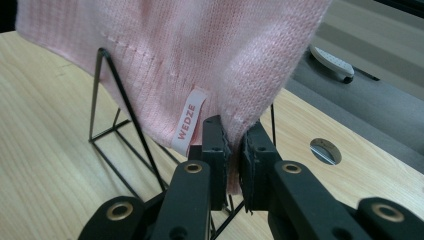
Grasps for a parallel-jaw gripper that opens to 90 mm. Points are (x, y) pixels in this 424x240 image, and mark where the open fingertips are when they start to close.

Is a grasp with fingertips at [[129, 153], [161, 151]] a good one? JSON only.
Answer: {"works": true}

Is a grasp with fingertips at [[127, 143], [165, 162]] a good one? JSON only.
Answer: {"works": true}

